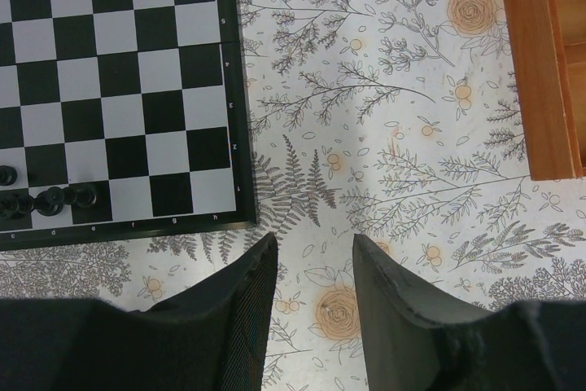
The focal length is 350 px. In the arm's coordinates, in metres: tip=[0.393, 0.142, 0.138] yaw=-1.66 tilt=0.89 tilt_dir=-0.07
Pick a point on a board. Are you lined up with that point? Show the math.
Board: at (109, 105)
Spot straight below the gripper: (321, 225)
Gap right in the image ≈ -0.162 m
Gap up in the image ≈ 0.093 m
Image right, in the arm's axes = (cos(yaw), sin(yaw)) = (cos(-1.66), sin(-1.66)) = (-0.089, -0.996)
Image up, in the arm's axes = (-sin(yaw), cos(yaw)) = (0.996, -0.089)
Move = gap right × image right + gap up × image up = -0.162 × (-0.089, -0.996) + 0.093 × (0.996, -0.089) = (0.107, 0.153) m
Goal = tip + move = (0.393, 0.142) + (0.107, 0.153) = (0.500, 0.295) m
Distance to move = √(0.107² + 0.153²) = 0.187 m
Lined up (within 0.02 m)? 0.187 ≥ 0.02, so no
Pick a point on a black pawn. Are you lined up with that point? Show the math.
Black pawn: at (3, 175)
Spot straight below the gripper: (321, 225)
Gap right in the image ≈ -0.239 m
Gap up in the image ≈ 0.039 m
Image right, in the arm's axes = (cos(yaw), sin(yaw)) = (cos(-1.66), sin(-1.66)) = (-0.089, -0.996)
Image up, in the arm's axes = (-sin(yaw), cos(yaw)) = (0.996, -0.089)
Move = gap right × image right + gap up × image up = -0.239 × (-0.089, -0.996) + 0.039 × (0.996, -0.089) = (0.060, 0.235) m
Goal = tip + move = (0.393, 0.142) + (0.060, 0.235) = (0.453, 0.377) m
Distance to move = √(0.060² + 0.235²) = 0.243 m
Lined up (within 0.02 m)? 0.243 ≥ 0.02, so no
